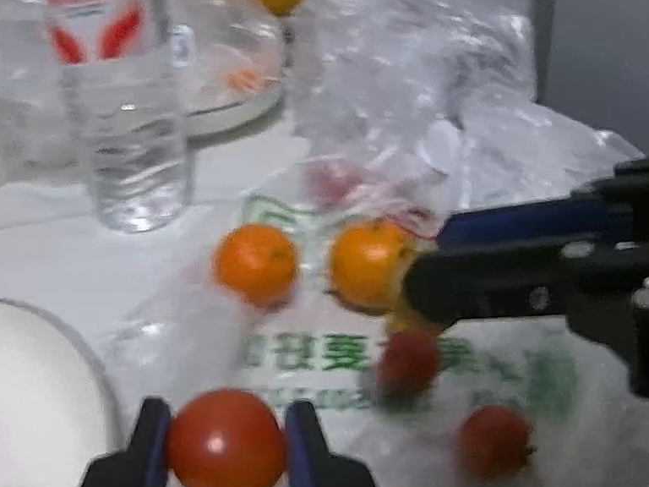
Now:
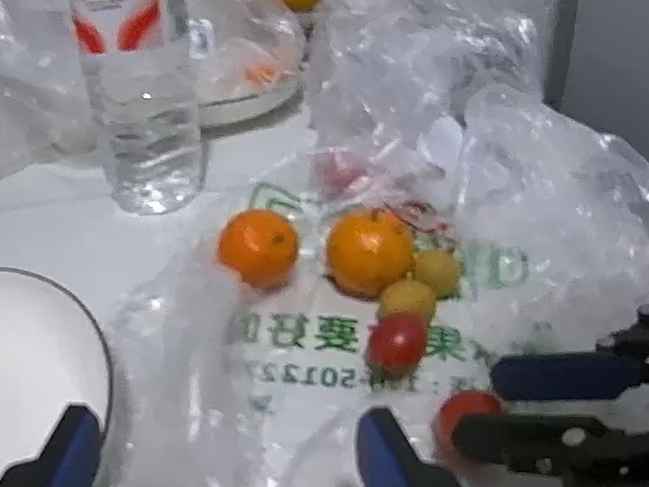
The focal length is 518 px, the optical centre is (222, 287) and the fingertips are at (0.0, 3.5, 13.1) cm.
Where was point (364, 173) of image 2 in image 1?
[362, 181]
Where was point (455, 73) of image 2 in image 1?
[448, 73]
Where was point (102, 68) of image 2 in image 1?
[82, 79]
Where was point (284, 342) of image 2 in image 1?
[291, 365]
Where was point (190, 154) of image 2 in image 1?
[177, 167]
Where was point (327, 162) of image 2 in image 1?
[321, 171]
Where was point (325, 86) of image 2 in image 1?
[316, 91]
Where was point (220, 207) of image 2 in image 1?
[211, 222]
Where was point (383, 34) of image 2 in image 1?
[373, 35]
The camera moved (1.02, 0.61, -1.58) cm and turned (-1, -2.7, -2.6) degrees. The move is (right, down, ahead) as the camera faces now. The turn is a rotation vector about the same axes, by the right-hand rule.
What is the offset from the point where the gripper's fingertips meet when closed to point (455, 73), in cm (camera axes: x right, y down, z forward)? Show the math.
Match in image 1: (448, 73)
Lens distortion: noticeable, but triangulation still works here
Corrected for the turn = (448, 73) rotated by (1, 2.7, 2.6) degrees = (490, 69)
Shift in x = 490 - 455 = 35 px
Pixels from centre = 490 - 222 = 268 px
Depth = (focal length * move right - pixels from centre * move ahead) / shift = (518 * 1.02 - 268 * (-1.58)) / 35 = (528.36 - (-423.44)) / 35 = 951.8 / 35 = 27.2 cm
Right of the camera ~ 14.2 cm
Down from the camera ~ -13.0 cm
Offset = (right, down, depth) - fingertips = (14.2, -13.0, 27.2) - (0.0, 3.5, 13.1) = (14.2, -16.5, 14.1) cm
If I closed now, would that point be between the fingertips? no
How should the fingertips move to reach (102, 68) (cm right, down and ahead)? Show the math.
Match in image 1: (82, 79)
Lens distortion: too large to triangulate
Depth ~ 26.7 cm
Right of the camera ~ -6.8 cm
Down from the camera ~ -12.3 cm
Offset = (right, down, depth) - fingertips = (-6.8, -12.3, 26.7) - (0.0, 3.5, 13.1) = (-6.8, -15.8, 13.6) cm
If I closed now, would that point be between the fingertips? no
